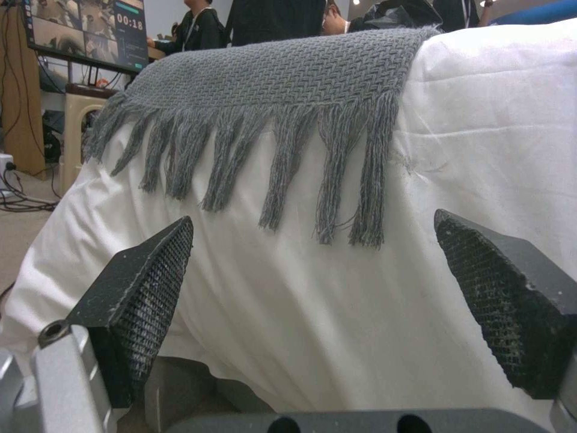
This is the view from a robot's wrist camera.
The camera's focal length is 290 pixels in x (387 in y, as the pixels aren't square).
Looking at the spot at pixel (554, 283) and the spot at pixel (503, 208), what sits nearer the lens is the spot at pixel (554, 283).
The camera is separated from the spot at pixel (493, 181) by 17.4 cm.
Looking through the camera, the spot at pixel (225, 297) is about 29.1 cm away.
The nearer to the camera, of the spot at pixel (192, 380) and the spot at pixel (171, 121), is the spot at pixel (171, 121).
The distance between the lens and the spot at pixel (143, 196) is 35.3 cm.
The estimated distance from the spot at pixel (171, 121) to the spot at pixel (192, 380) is 31.3 cm.
